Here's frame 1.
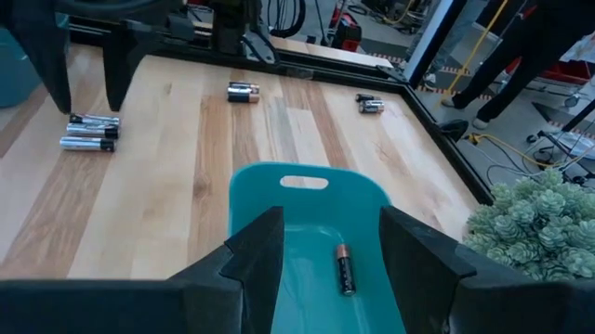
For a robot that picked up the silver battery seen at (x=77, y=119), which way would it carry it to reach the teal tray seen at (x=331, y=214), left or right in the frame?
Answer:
right
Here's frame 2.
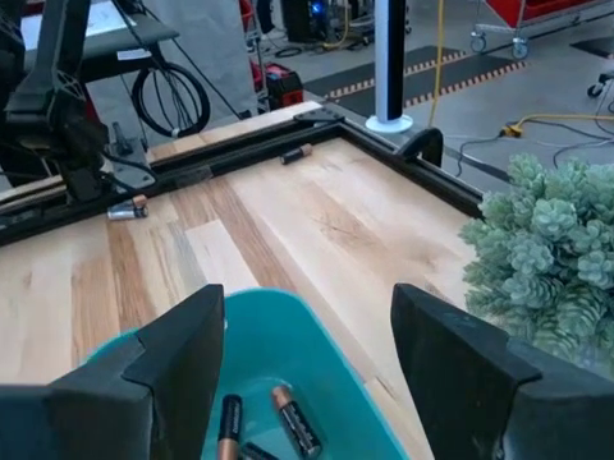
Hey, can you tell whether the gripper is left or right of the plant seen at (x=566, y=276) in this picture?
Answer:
left
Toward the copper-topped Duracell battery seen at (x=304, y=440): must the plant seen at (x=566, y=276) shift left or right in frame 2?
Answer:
left
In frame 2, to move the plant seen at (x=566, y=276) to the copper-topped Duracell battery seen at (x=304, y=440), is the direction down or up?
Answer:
down
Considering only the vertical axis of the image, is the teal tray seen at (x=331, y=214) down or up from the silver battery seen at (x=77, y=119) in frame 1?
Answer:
down
